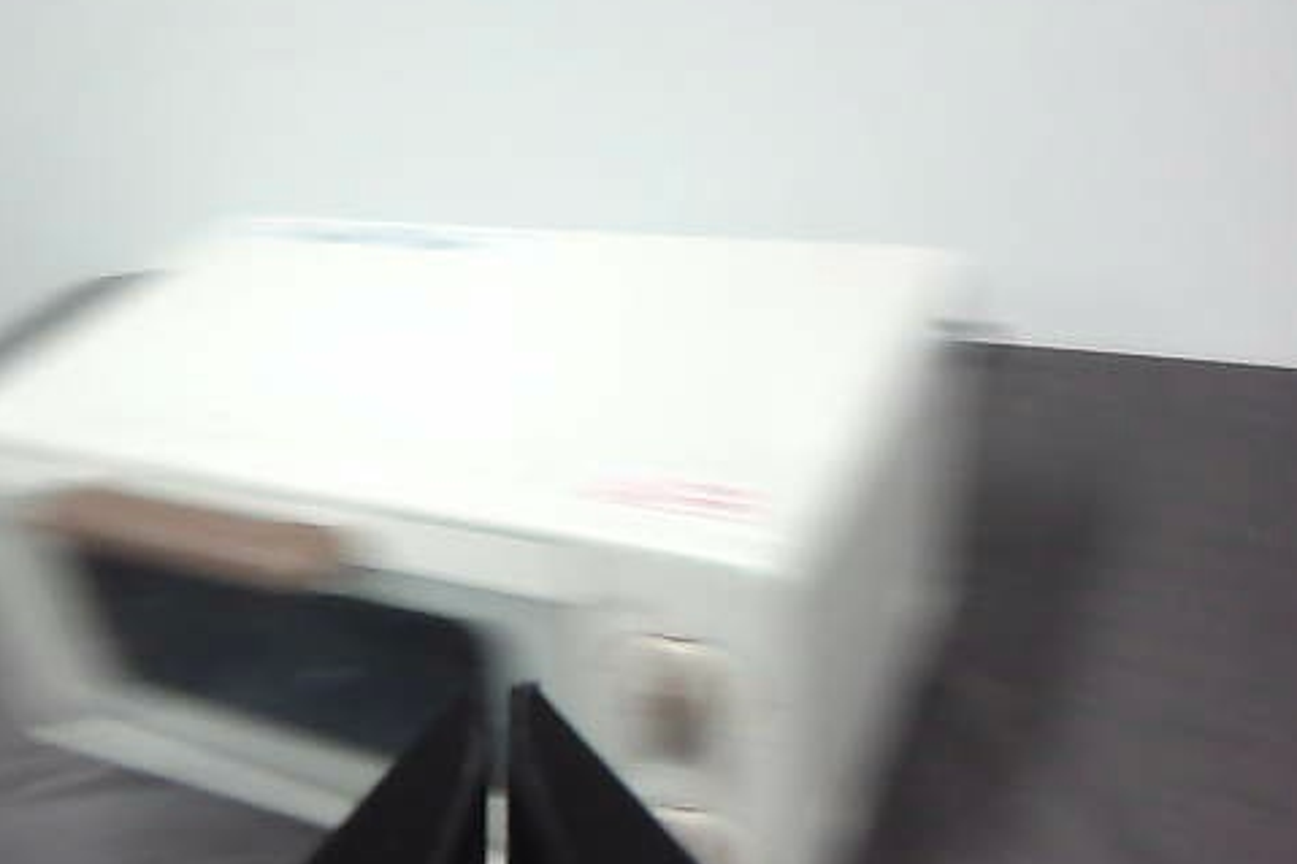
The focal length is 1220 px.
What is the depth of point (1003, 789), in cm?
50.1
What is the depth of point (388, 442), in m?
0.420
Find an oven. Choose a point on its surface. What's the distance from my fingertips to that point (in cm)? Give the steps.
Where the fingertips would meet: at (500, 727), depth ≈ 12.3 cm
Oven: at (469, 524), depth ≈ 37.6 cm
Forward = object depth - fingertip depth = 37.6 - 12.3 = 25.3 cm
Right of the fingertips ≈ -0.7 cm
Down from the fingertips ≈ -0.2 cm
Distance = √(forward² + right² + down²) = √(25.3² + (-0.7)² + (-0.2)²) = 25.3 cm
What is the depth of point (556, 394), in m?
0.428
